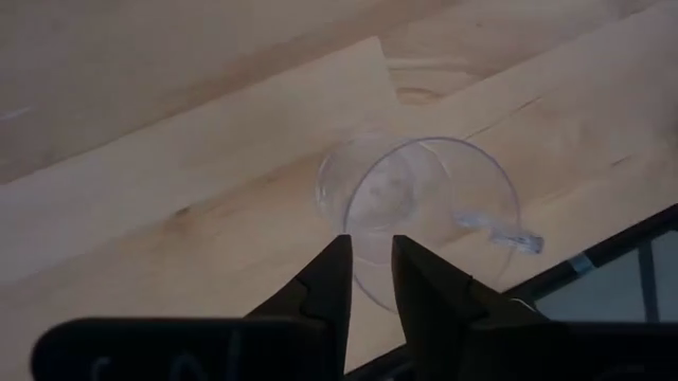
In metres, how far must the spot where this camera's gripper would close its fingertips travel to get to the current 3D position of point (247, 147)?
0.11

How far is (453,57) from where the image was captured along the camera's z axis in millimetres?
199

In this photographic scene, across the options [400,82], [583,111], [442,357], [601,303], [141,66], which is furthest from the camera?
[601,303]

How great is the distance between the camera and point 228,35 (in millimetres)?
172

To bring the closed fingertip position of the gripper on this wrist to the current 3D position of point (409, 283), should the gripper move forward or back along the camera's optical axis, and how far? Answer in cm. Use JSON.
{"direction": "back", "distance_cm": 2.4}

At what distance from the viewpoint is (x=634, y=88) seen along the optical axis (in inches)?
9.05

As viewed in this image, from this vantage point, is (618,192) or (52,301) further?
(618,192)

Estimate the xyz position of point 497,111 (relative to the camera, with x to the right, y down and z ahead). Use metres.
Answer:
(0.097, -0.052, 0.213)

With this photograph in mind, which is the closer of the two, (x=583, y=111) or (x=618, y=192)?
(x=583, y=111)

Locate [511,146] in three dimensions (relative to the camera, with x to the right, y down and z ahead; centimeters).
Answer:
(10.9, -3.1, 22.1)

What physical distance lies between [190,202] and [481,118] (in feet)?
0.59

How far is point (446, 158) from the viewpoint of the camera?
0.698ft

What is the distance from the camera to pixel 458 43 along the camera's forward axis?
197 millimetres

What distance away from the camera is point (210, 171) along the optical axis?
18.5cm

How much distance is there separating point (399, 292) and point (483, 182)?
0.15 metres

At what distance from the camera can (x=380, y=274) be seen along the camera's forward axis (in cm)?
22.2

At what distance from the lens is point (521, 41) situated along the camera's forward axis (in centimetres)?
20.5

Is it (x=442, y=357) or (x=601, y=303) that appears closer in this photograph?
(x=442, y=357)

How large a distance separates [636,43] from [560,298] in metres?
0.18

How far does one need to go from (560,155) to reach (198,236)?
0.778ft

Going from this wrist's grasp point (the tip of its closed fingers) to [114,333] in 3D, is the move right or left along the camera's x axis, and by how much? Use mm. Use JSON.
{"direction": "left", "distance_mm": 33}

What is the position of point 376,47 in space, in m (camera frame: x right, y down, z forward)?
(0.019, -0.081, 0.188)

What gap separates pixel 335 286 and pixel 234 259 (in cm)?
14.4

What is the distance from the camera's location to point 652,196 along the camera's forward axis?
25.6 cm

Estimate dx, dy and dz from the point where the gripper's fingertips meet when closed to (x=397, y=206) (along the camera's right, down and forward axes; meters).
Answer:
(0.025, -0.011, 0.103)

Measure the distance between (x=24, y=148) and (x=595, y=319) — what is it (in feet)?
1.30

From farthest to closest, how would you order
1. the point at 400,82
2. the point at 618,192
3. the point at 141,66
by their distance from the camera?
the point at 618,192
the point at 400,82
the point at 141,66
